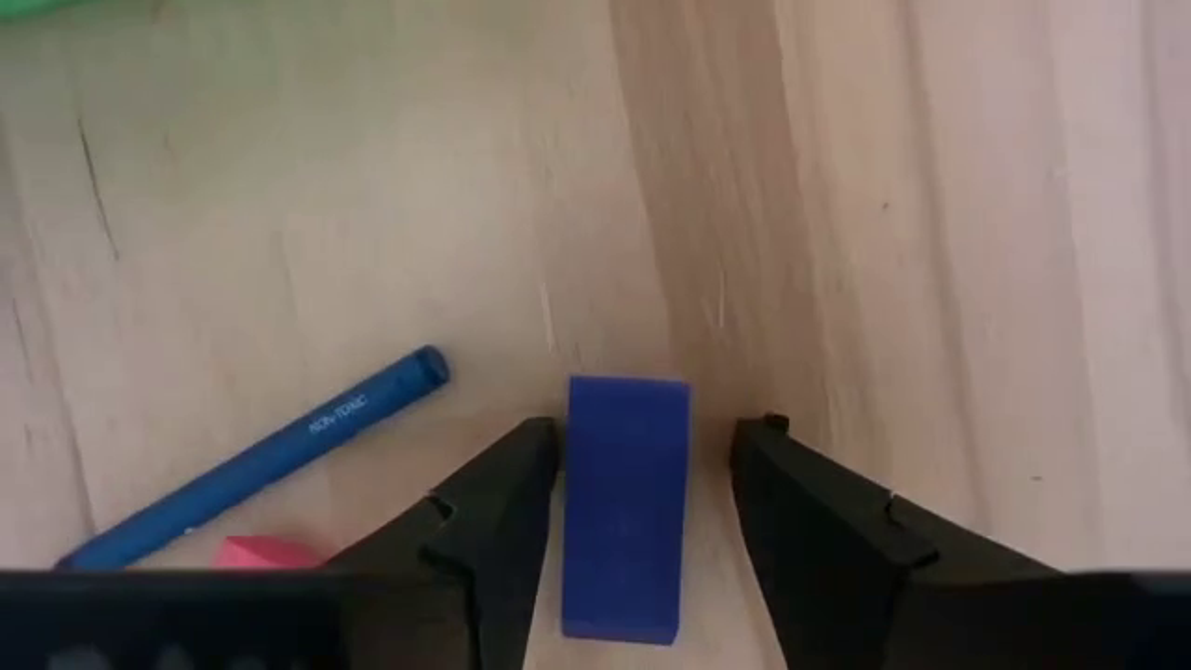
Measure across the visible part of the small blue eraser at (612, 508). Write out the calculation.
Real size: about 2.0 cm
Edge pixels: (565, 506), (684, 513)
Size in the image = sqrt((684 - 565)^2 + (513 - 506)^2) = 119 px
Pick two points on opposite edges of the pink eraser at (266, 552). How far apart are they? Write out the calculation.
Real size: about 1.6 cm
Edge pixels: (220, 552), (313, 552)
Size in the image = 313 - 220 = 93 px
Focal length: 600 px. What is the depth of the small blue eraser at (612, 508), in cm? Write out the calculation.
Depth = focal length * real size / size in the image = 600 * 2.0 / 119 = 10.1 cm
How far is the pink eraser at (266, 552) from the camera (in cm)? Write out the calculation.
Depth = focal length * real size / size in the image = 600 * 1.6 / 93 = 10.3 cm
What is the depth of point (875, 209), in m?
0.106
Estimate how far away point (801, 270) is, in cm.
10.7
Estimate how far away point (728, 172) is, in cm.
10.5
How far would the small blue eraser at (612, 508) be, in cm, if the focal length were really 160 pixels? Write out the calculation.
Depth = focal length * real size / size in the image = 160 * 2.0 / 119 = 2.7 cm
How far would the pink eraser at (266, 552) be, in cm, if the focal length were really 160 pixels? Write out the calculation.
Depth = focal length * real size / size in the image = 160 * 1.6 / 93 = 2.8 cm
